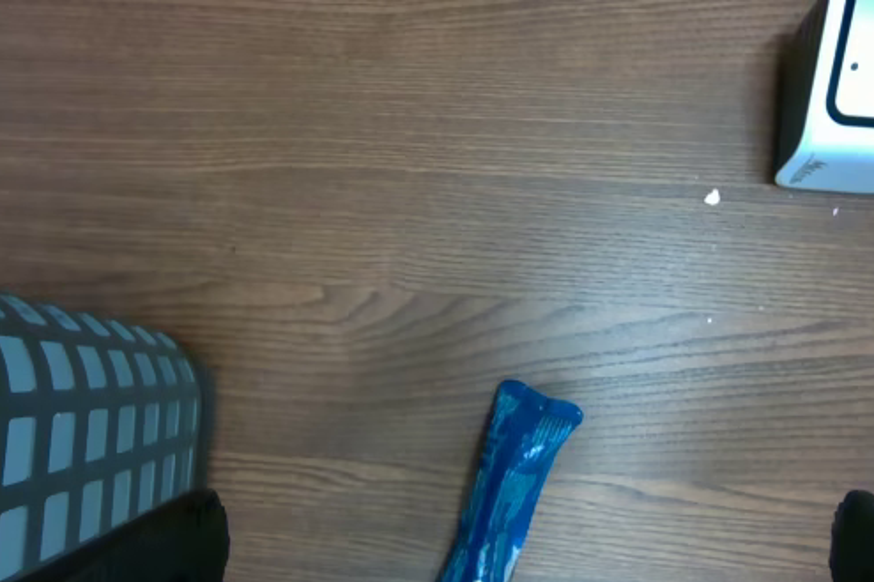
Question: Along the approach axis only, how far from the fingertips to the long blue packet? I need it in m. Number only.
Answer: 0.237

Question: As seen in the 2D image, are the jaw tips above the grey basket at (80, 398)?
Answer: No.

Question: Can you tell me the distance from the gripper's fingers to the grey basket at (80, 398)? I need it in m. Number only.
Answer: 0.255

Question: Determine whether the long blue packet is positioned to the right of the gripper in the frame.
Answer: Yes.

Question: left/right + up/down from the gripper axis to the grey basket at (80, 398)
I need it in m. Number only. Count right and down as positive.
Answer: [-0.198, 0.072]

